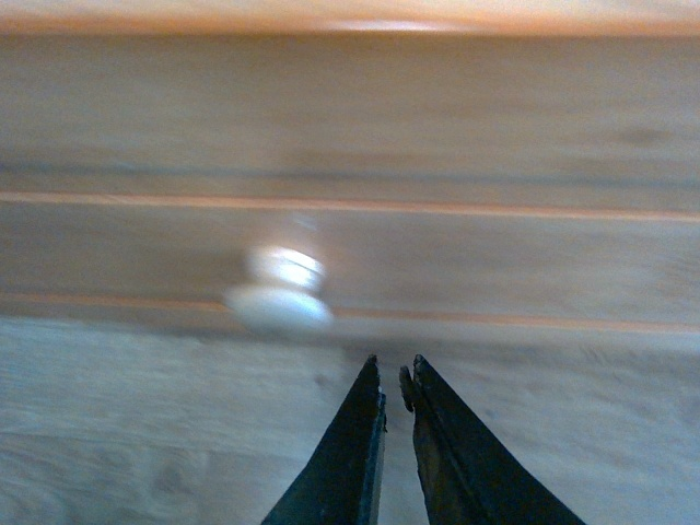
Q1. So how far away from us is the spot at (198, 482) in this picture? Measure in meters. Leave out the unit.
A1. 0.391

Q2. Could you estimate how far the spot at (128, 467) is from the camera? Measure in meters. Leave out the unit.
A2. 0.400

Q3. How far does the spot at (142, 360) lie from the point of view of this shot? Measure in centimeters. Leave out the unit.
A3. 44.2

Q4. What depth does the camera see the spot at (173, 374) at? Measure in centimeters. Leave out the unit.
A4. 43.5

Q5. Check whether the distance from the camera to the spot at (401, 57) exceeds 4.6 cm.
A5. Yes.

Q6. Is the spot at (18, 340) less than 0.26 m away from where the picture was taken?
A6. No.

